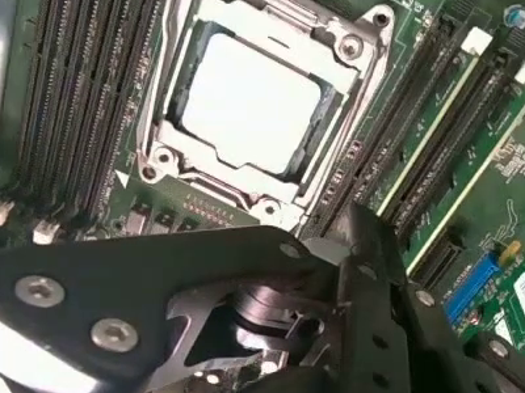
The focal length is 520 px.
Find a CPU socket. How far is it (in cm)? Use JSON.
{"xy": [265, 84], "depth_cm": 18.4}
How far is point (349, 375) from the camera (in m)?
0.083
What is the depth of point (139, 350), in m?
0.073
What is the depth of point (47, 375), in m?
0.068
